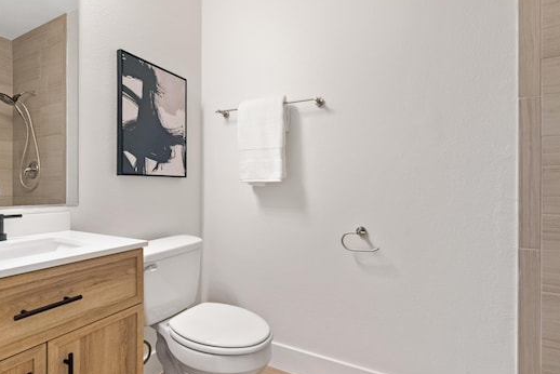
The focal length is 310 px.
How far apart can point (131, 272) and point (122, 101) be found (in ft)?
2.65

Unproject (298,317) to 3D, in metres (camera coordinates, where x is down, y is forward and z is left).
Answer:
(0.71, 1.69, -0.10)

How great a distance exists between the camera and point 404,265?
4.85 feet

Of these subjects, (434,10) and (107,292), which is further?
(434,10)

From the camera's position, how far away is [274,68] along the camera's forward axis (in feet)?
5.65

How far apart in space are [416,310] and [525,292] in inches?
16.1

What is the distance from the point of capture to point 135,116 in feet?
4.67

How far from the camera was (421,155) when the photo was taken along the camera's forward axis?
56.9 inches

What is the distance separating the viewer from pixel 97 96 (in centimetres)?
128

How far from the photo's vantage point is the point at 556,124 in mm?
1232

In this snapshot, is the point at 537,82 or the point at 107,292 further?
the point at 537,82

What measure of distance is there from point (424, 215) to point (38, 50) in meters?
1.73

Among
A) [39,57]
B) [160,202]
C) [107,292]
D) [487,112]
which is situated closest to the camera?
[107,292]

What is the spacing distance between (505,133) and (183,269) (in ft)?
4.87

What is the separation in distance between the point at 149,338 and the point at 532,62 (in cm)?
208

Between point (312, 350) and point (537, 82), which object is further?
point (312, 350)

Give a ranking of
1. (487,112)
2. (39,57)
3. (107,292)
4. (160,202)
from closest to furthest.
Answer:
(107,292) < (39,57) < (487,112) < (160,202)

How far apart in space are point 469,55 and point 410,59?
0.23 metres

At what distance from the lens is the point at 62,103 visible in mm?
1167

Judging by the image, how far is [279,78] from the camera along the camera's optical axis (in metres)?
1.71

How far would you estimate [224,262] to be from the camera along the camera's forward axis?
1.89 meters

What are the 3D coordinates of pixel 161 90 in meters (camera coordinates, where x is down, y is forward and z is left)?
(-0.51, 1.57, 0.63)

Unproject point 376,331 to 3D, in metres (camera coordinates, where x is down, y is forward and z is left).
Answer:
(0.70, 1.53, -0.46)
